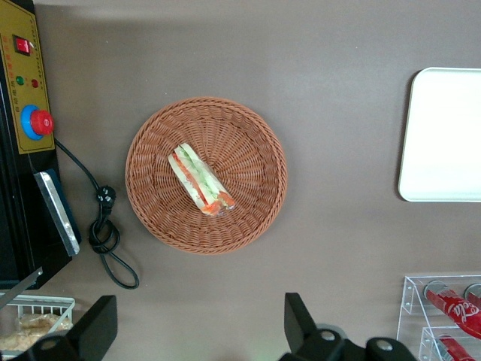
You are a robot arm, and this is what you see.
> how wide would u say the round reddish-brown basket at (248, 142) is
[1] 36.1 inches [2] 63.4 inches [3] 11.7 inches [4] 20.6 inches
3
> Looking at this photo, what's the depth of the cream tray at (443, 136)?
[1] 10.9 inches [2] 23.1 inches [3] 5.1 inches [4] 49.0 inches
2
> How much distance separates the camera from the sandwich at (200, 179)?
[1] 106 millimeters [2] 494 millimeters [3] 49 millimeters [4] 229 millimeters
2
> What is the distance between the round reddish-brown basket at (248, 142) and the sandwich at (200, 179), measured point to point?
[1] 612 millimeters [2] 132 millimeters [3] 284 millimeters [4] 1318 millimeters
2
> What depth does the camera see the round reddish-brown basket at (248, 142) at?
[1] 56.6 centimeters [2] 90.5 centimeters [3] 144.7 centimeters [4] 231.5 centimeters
1
